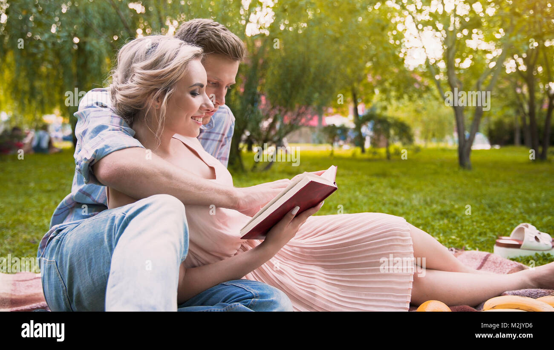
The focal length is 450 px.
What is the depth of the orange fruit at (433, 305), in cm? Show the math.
Edge pixels: (416, 309), (450, 309)
Physical span ≈ 17.0 cm
Span in the image = 450 − 416 = 34 px
Depth = focal length × physical span ÷ span in the image = 450 × 17.0 ÷ 34 = 225.0 cm
